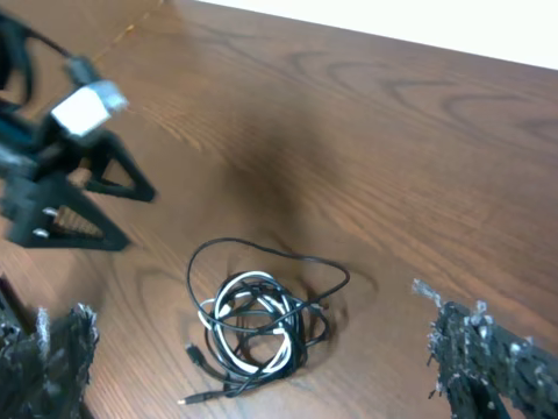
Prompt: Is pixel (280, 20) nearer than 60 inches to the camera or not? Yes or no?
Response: Yes

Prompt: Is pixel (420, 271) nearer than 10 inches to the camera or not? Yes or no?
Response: No

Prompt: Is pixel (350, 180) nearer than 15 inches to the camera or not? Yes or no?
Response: No

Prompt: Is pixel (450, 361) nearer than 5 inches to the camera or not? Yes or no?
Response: Yes

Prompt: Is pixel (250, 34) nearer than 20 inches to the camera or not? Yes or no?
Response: No

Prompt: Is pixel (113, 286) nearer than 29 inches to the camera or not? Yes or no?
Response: Yes

